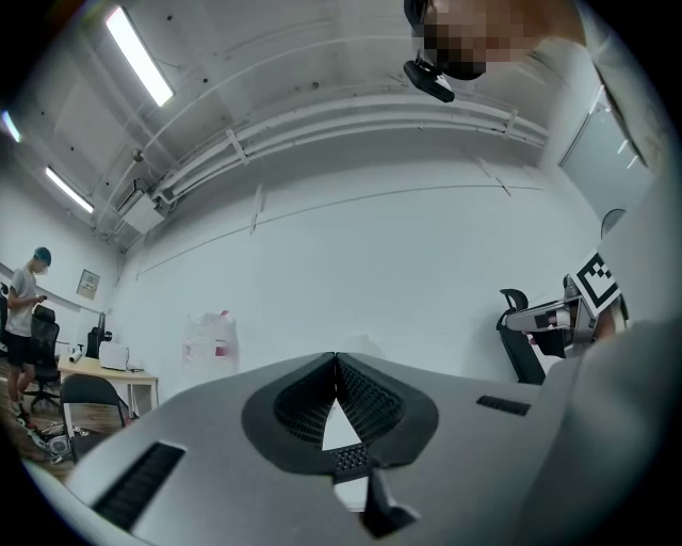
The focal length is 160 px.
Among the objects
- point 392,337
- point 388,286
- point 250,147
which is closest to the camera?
point 392,337

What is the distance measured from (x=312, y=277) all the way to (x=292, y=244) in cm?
34.0

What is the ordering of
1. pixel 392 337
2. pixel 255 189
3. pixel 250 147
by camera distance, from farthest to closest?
pixel 255 189, pixel 250 147, pixel 392 337

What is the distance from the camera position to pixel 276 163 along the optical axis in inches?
69.71

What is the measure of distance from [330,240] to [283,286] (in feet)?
1.527

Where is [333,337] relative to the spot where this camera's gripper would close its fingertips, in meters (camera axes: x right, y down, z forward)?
(-0.053, 0.314, 0.777)

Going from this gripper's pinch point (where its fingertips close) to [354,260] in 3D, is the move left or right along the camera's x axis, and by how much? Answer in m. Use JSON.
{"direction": "right", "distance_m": 0.081}

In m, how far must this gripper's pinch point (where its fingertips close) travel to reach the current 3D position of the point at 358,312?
0.836

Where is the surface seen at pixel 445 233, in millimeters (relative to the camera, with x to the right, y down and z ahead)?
(771, -299, 1040)

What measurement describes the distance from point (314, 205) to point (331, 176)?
44.1 centimetres

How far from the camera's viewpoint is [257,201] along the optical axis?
1.465m

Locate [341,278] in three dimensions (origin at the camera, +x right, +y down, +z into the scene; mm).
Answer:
(4, 33, 1023)

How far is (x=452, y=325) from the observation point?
0.802 metres

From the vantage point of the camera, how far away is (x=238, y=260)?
4.033 feet

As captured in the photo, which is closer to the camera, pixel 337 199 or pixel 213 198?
pixel 337 199

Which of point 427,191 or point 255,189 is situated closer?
point 427,191

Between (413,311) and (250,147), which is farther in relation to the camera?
(250,147)

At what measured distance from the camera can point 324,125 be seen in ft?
3.671

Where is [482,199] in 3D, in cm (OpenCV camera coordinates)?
(129.9, -68.0, 111.9)

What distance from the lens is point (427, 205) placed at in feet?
3.817

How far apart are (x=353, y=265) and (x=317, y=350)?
1.882ft

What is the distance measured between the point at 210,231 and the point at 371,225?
1.711 m

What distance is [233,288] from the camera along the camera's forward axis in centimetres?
112.6

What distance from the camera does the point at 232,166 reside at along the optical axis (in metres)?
1.314

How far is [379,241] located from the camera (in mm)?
1089

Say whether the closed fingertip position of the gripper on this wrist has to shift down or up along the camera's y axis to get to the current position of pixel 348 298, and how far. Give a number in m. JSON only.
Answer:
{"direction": "down", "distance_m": 0.095}

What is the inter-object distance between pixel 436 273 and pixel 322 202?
42.07 inches
